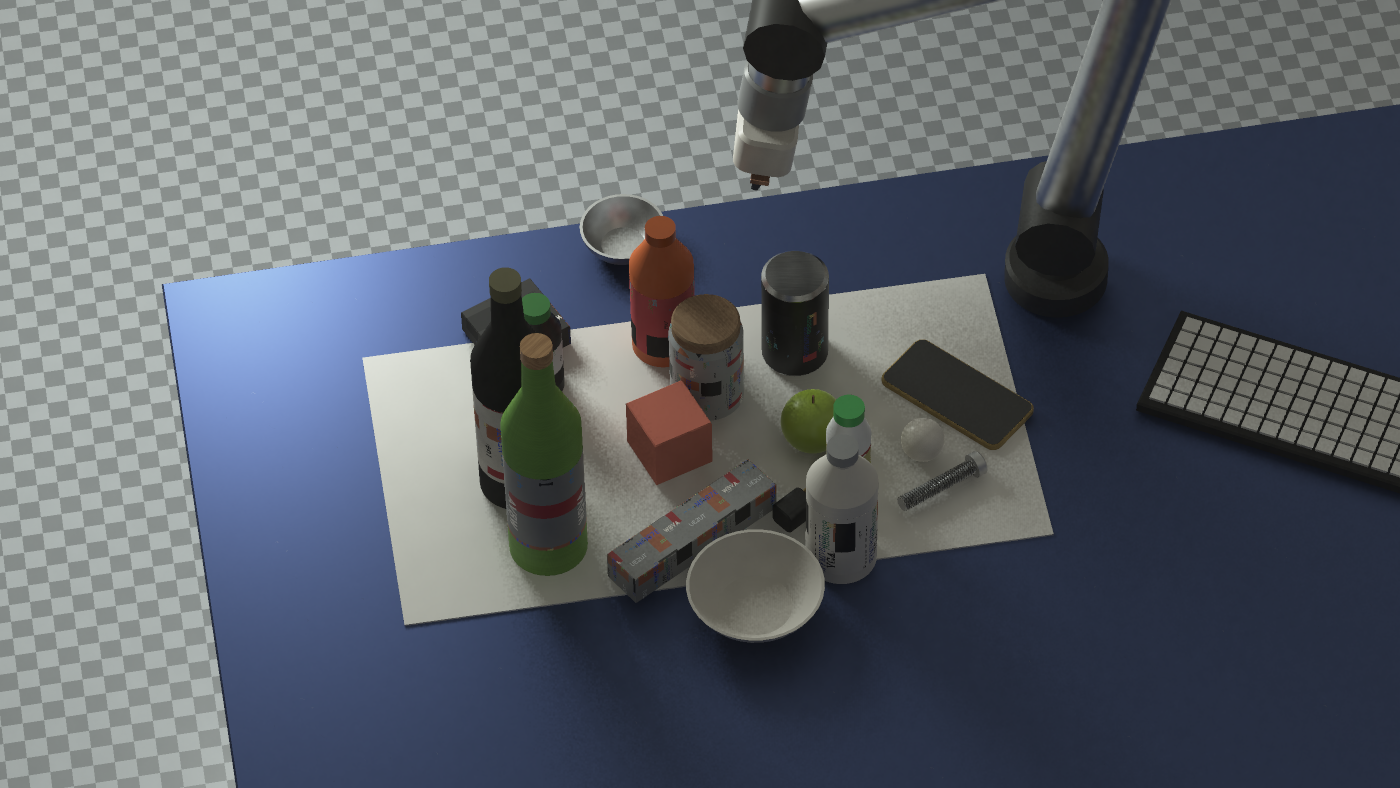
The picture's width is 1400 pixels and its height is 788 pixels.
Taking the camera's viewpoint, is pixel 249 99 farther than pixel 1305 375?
Yes

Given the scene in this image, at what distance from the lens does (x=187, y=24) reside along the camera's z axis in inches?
244.75

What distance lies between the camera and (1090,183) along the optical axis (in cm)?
486.7

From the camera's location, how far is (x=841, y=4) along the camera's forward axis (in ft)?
15.589

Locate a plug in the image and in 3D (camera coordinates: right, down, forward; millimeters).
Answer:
(790, 510), at (87, 112, 4813)

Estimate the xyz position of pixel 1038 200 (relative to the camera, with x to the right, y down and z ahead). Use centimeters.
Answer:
(33.3, -19.0, 492.0)

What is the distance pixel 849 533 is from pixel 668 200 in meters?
1.356

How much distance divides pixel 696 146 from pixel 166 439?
76.0 centimetres

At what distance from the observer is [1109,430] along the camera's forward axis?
16.096ft

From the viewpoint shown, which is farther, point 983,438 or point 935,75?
point 935,75

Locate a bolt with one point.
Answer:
(944, 481)

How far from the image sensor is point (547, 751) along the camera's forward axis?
4.675 metres

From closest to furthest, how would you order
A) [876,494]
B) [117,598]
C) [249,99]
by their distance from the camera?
[876,494]
[117,598]
[249,99]

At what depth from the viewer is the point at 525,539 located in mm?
4765

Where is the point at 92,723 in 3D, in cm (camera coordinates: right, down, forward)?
(-67.4, 36.6, 554.9)

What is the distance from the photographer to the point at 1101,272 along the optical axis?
16.366 feet

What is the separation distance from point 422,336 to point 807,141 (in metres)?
1.186

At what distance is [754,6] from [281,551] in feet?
2.280

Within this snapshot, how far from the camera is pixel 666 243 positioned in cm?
484.3
